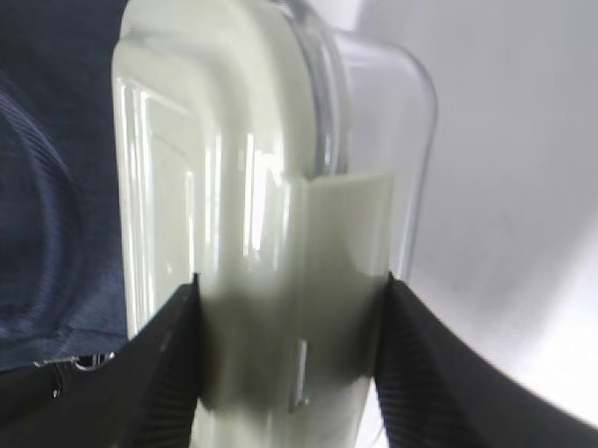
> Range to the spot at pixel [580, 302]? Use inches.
6.3
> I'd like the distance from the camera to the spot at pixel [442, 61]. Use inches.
7.5
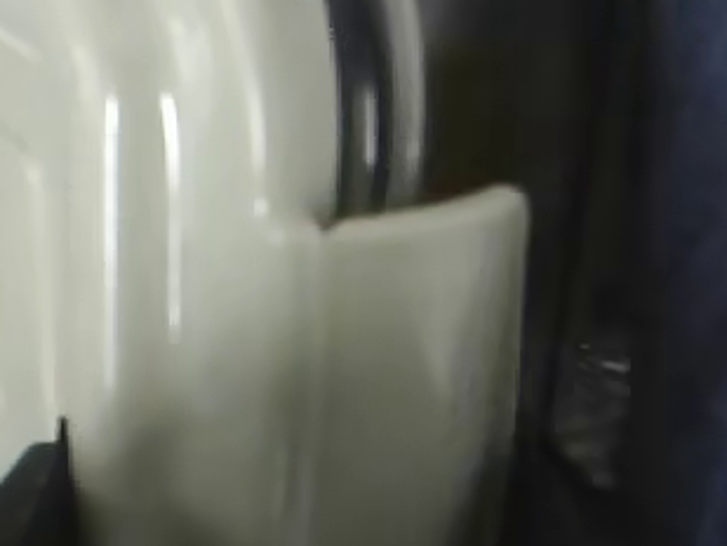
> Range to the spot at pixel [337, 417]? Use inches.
3.5
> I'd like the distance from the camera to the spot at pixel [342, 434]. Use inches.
3.5
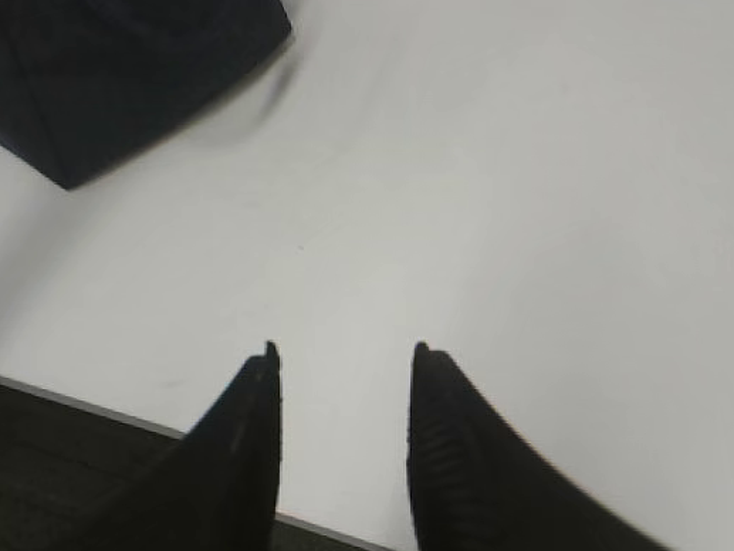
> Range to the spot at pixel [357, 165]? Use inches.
20.2
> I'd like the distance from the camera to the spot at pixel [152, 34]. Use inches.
17.7
